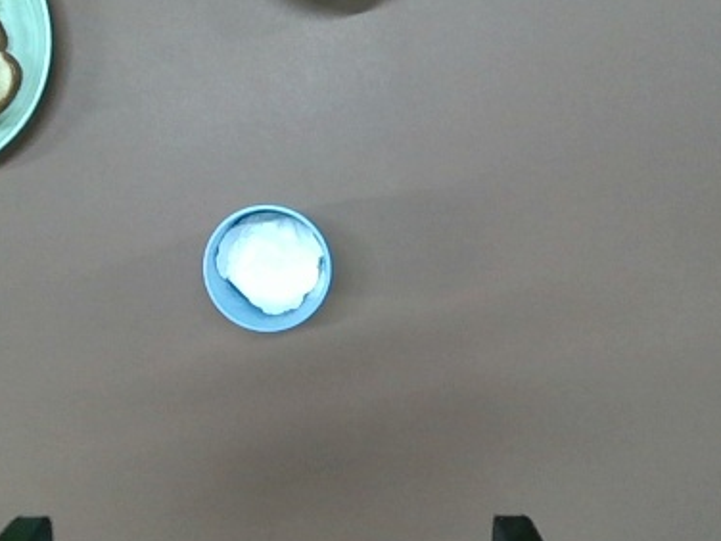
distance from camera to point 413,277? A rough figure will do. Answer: 0.56 m
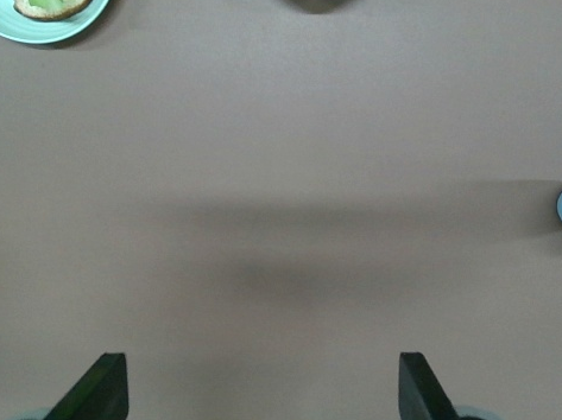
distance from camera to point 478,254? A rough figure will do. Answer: 0.56 m
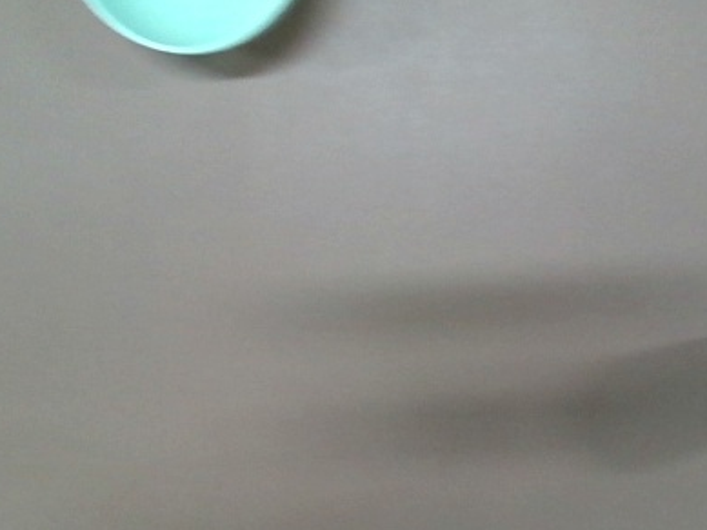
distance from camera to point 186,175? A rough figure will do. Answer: 0.45 m
